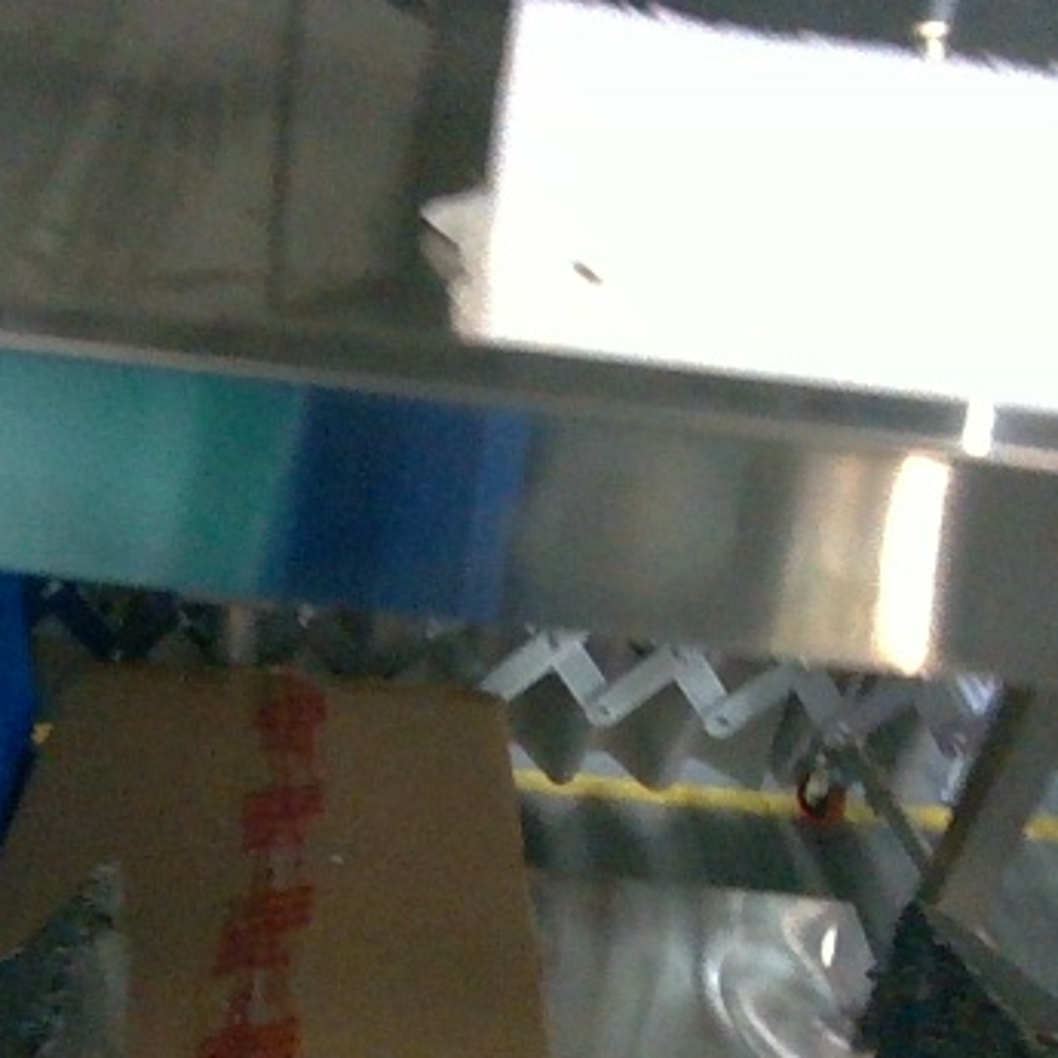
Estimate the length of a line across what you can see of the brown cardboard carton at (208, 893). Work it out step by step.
Physical size ≈ 41.2 cm
Edge pixels: (20, 813), (545, 1036)
Apparent size = √((545 - 20)² + (1036 - 813)²) = 570 px
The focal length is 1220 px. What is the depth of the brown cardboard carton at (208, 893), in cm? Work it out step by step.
Depth = focal length · physical size / apparent size = 1220 · 41.2 / 570 = 88.2 cm
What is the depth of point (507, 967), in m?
0.826
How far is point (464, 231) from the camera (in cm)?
32.4
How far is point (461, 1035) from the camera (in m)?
0.772
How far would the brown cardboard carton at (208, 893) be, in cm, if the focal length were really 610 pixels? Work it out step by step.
Depth = focal length · physical size / apparent size = 610 · 41.2 / 570 = 44.1 cm
